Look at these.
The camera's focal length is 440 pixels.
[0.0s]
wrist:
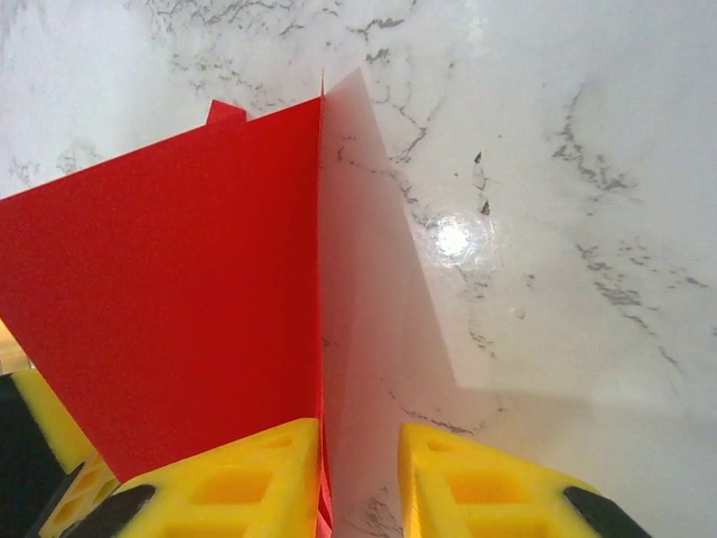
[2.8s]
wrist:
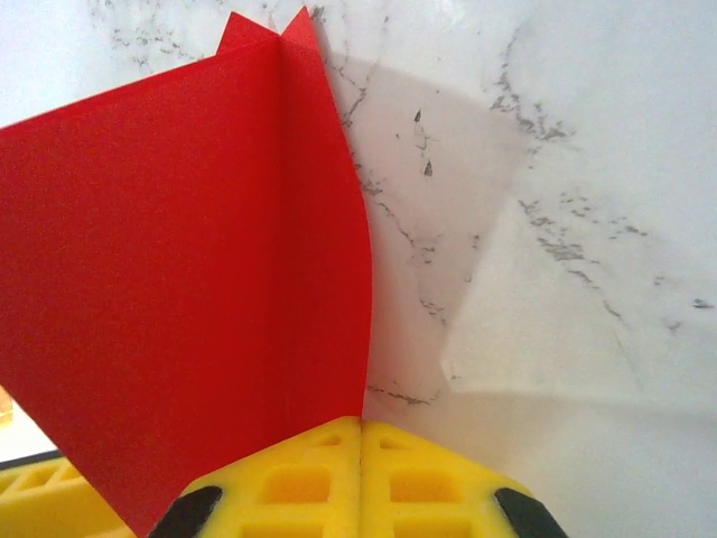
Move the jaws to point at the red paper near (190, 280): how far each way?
0.035 m to the left, 0.033 m up

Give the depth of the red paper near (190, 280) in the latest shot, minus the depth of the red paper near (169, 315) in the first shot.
-0.036 m

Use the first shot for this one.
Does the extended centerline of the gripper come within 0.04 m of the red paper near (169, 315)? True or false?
false

